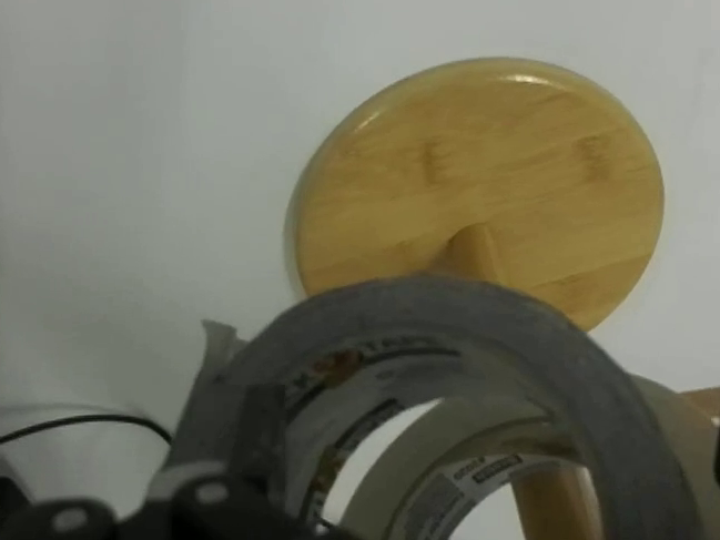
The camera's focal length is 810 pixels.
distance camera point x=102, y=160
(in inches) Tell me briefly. Point x=102, y=160 appears at a camera distance of 13.3in.
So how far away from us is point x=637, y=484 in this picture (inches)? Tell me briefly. The distance between the lens and point x=637, y=484 is 5.2in.
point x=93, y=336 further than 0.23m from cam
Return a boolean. True
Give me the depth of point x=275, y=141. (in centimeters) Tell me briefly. Point x=275, y=141 lies at roughly 33.8cm from the camera.
